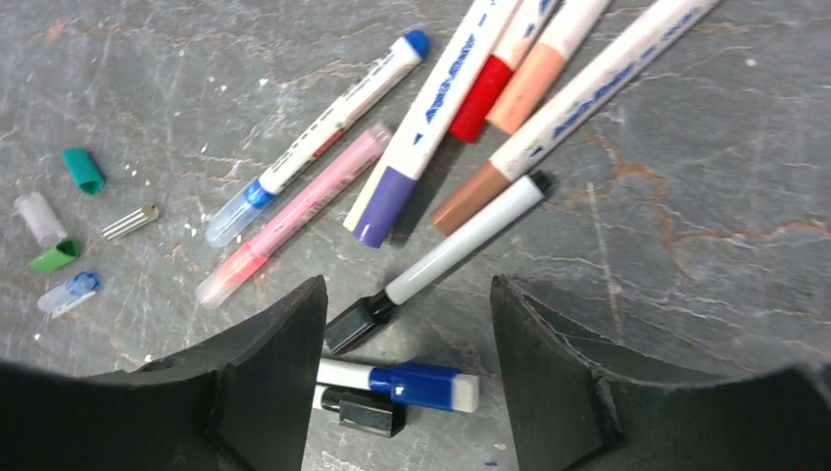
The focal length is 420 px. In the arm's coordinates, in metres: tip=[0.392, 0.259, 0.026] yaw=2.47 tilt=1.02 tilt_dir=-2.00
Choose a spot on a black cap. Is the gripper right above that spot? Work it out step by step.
Black cap: pixel (370, 414)
Going straight down, the gripper lands at: (416, 284)
Gap right in the picture ~ -0.018 m
Gap up in the picture ~ -0.049 m
Picture right, in the arm's axes = (cos(yaw), sin(yaw)) = (cos(2.47), sin(2.47)) = (-0.783, 0.622)
Picture up, in the arm's axes = (-sin(yaw), cos(yaw)) = (-0.622, -0.783)
Move = gap right * picture right + gap up * picture up = -0.018 * (-0.783, 0.622) + (-0.049) * (-0.622, -0.783) = (0.045, 0.027) m
Target = tip + move = (0.392, 0.259) + (0.045, 0.027) = (0.437, 0.286) m
Distance to move = sqrt(0.045**2 + 0.027**2) = 0.052 m
Lined up (within 0.02 m)? 0.052 >= 0.02, so no
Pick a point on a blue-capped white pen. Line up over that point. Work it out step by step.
Blue-capped white pen: pixel (422, 385)
Going straight down, the gripper lands at: (416, 284)
Gap right in the picture ~ 0.002 m
Gap up in the picture ~ -0.037 m
Picture right, in the arm's axes = (cos(yaw), sin(yaw)) = (cos(2.47), sin(2.47)) = (-0.783, 0.622)
Picture up, in the arm's axes = (-sin(yaw), cos(yaw)) = (-0.622, -0.783)
Move = gap right * picture right + gap up * picture up = 0.002 * (-0.783, 0.622) + (-0.037) * (-0.622, -0.783) = (0.021, 0.030) m
Target = tip + move = (0.392, 0.259) + (0.021, 0.030) = (0.413, 0.289) m
Distance to move = sqrt(0.021**2 + 0.030**2) = 0.037 m
Lined up before the move (within 0.02 m)? 0.037 >= 0.02, so no
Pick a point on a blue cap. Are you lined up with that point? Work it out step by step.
Blue cap: pixel (416, 38)
Going straight down, the gripper lands at: (416, 284)
Gap right in the picture ~ 0.001 m
Gap up in the picture ~ 0.094 m
Picture right, in the arm's axes = (cos(yaw), sin(yaw)) = (cos(2.47), sin(2.47)) = (-0.783, 0.622)
Picture up, in the arm's axes = (-sin(yaw), cos(yaw)) = (-0.622, -0.783)
Move = gap right * picture right + gap up * picture up = 0.001 * (-0.783, 0.622) + 0.094 * (-0.622, -0.783) = (-0.059, -0.073) m
Target = tip + move = (0.392, 0.259) + (-0.059, -0.073) = (0.333, 0.186) m
Distance to move = sqrt((-0.059)**2 + (-0.073)**2) = 0.094 m
Lined up (within 0.02 m)? 0.094 >= 0.02, so no
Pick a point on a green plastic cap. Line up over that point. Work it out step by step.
Green plastic cap: pixel (84, 172)
Going straight down, the gripper lands at: (416, 284)
Gap right in the picture ~ -0.209 m
Gap up in the picture ~ 0.062 m
Picture right, in the arm's axes = (cos(yaw), sin(yaw)) = (cos(2.47), sin(2.47)) = (-0.783, 0.622)
Picture up, in the arm's axes = (-sin(yaw), cos(yaw)) = (-0.622, -0.783)
Move = gap right * picture right + gap up * picture up = -0.209 * (-0.783, 0.622) + 0.062 * (-0.622, -0.783) = (0.125, -0.179) m
Target = tip + move = (0.392, 0.259) + (0.125, -0.179) = (0.517, 0.080) m
Distance to move = sqrt(0.125**2 + (-0.179)**2) = 0.218 m
Lined up before the move (within 0.02 m)? 0.218 >= 0.02, so no
